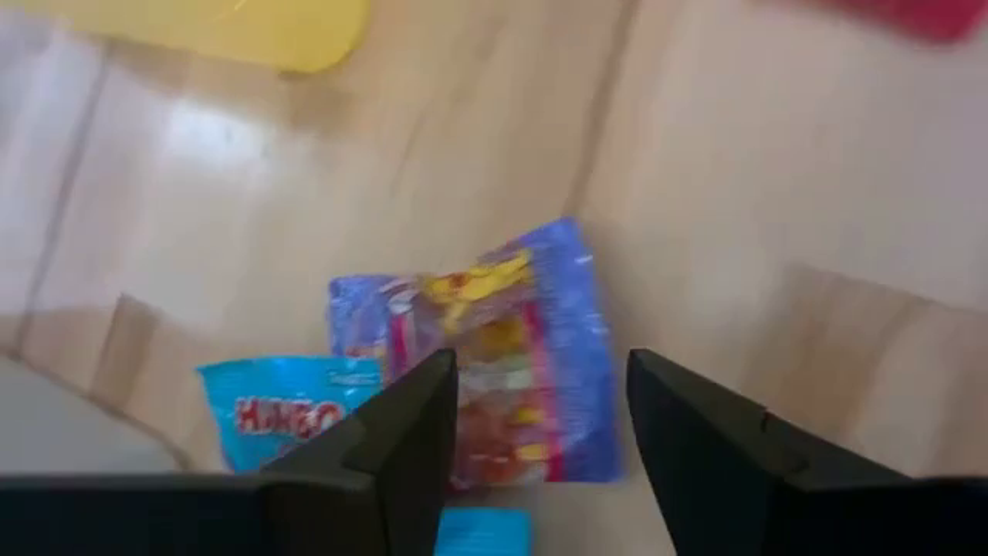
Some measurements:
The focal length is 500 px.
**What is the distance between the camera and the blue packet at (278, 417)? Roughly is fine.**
15 cm

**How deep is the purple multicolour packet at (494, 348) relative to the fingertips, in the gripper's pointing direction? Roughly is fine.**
3 cm

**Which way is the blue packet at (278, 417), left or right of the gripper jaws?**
Left

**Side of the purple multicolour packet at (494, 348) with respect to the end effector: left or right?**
Left

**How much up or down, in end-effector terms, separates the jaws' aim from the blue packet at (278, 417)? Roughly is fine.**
Down by 3 cm

